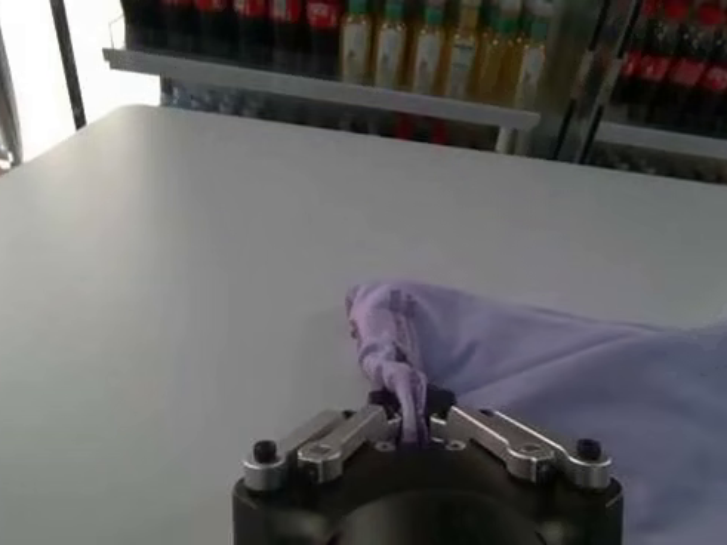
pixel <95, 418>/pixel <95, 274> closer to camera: Pixel <95, 418>
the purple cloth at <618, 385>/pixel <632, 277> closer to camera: The purple cloth at <618, 385>
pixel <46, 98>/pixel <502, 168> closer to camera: Pixel <502, 168>
